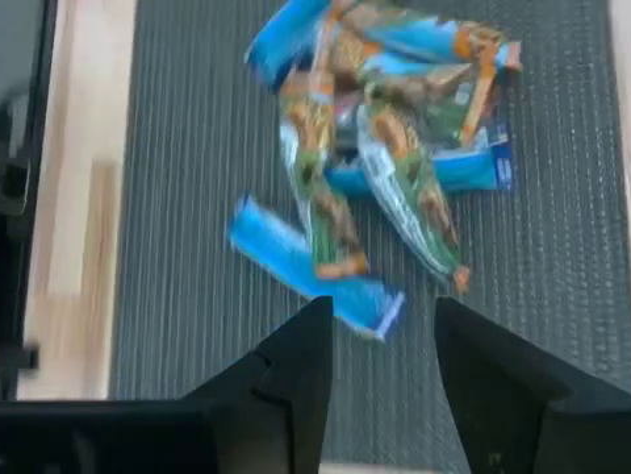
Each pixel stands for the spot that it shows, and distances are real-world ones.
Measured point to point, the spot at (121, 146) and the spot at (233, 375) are 34.0 cm apart.
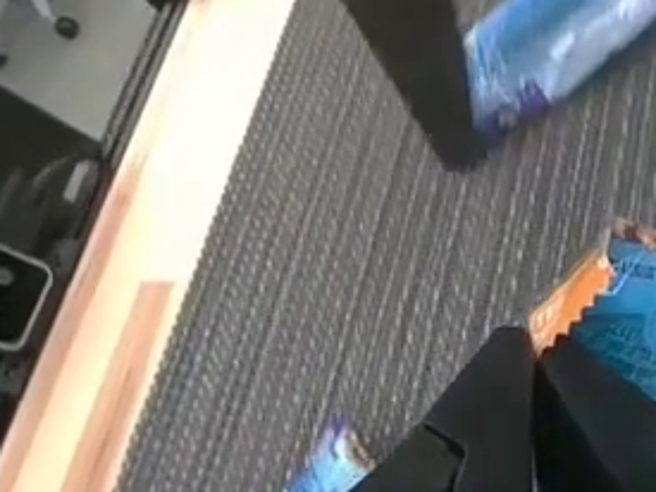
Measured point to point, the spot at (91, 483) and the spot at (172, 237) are 11.0 cm apart.
